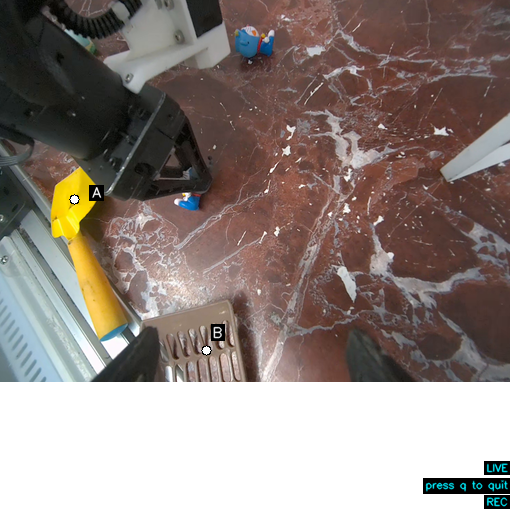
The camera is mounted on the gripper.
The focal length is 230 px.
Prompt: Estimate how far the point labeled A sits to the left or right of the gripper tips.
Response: 19.2 centimetres to the left or so.

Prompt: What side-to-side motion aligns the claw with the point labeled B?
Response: For the point labeled B: 3.6 centimetres to the left.

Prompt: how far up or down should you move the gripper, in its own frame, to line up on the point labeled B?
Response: Moving 11.3 centimetres down aligns it.

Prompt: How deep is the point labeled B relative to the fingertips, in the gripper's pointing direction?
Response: The point labeled B is 6.8 centimetres ahead.

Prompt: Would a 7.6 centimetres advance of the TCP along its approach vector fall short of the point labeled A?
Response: yep

